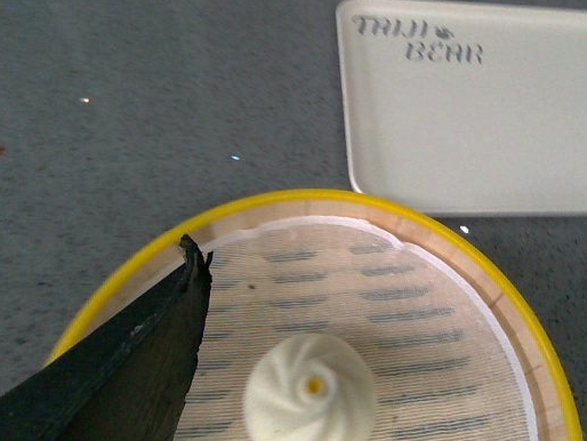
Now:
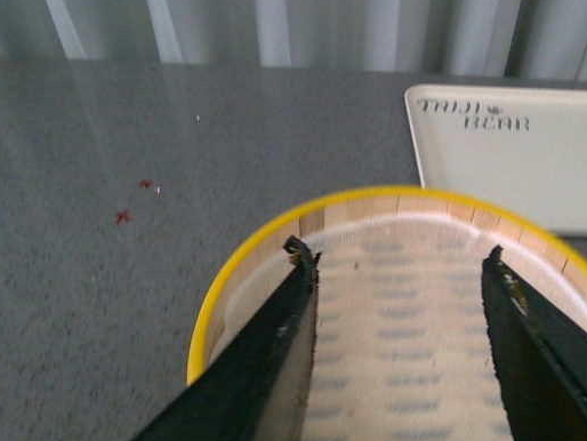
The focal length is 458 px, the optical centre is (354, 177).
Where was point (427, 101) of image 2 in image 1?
[365, 19]
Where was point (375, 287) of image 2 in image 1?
[275, 318]
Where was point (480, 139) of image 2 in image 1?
[423, 77]
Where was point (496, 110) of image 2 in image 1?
[445, 33]
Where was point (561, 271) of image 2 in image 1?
[492, 303]
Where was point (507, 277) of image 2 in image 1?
on the gripper
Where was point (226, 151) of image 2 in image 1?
[107, 95]
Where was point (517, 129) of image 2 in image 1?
[468, 62]
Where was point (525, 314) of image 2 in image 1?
on the gripper
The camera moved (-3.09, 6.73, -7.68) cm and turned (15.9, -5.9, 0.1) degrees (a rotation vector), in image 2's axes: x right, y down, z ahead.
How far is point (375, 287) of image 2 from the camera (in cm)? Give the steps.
In image 1: (275, 318)
Lens distortion: small
Corrected for the turn = (275, 318) rotated by (-15.9, 5.9, -0.1) degrees = (316, 472)
Parallax in y = 472 - 287 = 185 px
Pixels from centre = 472 - 177 = 295 px
Depth = (focal length · move down - pixels from centre · move ahead) / parallax = (458 · 6.73 - 295 · (-7.68)) / 185 = (3082.34 - (-2265.6)) / 185 = 5347.94 / 185 = 28.9 cm
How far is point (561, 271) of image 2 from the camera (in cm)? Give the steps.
In image 1: (492, 303)
Lens distortion: small
Corrected for the turn = (492, 303) rotated by (-15.9, 5.9, -0.1) degrees = (568, 464)
Parallax in y = 464 - 271 = 193 px
Pixels from centre = 464 - 177 = 287 px
Depth = (focal length · move down - pixels from centre · move ahead) / parallax = (458 · 6.73 - 287 · (-7.68)) / 193 = (3082.34 - (-2204.16)) / 193 = 5286.5 / 193 = 27.4 cm
